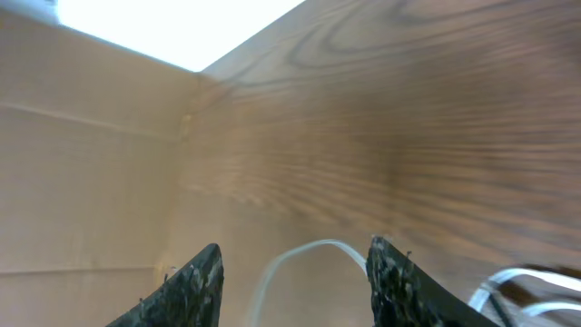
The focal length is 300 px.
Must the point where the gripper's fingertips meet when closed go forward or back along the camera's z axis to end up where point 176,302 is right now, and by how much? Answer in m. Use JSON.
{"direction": "back", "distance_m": 0.030}

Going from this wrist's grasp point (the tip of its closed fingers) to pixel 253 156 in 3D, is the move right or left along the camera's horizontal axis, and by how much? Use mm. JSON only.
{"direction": "left", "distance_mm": 62}

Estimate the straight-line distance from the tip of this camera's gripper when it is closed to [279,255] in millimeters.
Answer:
347

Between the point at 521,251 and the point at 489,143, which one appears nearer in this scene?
the point at 521,251

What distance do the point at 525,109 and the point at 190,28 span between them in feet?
2.134

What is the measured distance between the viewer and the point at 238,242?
1.728 ft

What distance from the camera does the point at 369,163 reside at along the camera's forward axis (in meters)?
0.326

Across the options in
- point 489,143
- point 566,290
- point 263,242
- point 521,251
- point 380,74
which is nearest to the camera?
point 566,290

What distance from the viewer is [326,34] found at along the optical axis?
42.9 cm

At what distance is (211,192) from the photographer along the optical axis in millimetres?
659

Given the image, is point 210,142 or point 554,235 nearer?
point 554,235

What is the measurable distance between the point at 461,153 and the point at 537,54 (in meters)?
0.088

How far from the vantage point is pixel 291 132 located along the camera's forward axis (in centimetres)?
45.6

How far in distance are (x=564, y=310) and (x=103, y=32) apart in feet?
3.156

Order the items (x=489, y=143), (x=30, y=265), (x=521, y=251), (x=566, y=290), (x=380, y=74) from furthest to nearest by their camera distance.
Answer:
(x=30, y=265)
(x=380, y=74)
(x=489, y=143)
(x=521, y=251)
(x=566, y=290)

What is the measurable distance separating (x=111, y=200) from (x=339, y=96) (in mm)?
709

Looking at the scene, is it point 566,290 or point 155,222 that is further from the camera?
point 155,222

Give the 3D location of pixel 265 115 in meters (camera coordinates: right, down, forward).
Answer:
(-0.040, -0.083, 0.530)

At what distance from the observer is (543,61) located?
0.706 feet

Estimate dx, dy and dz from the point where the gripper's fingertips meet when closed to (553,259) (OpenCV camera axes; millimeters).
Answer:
(175, 29, 97)

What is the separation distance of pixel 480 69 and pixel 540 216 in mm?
127

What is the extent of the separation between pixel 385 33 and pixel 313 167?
185 millimetres

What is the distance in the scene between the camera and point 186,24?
0.651 metres

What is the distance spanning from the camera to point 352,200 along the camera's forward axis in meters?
0.336

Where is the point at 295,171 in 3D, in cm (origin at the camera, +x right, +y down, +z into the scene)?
(1.1, 1.3, 43.0)

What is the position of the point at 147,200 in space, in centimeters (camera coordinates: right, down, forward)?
(-40.5, 11.0, 84.8)

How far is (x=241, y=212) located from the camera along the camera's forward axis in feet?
1.759
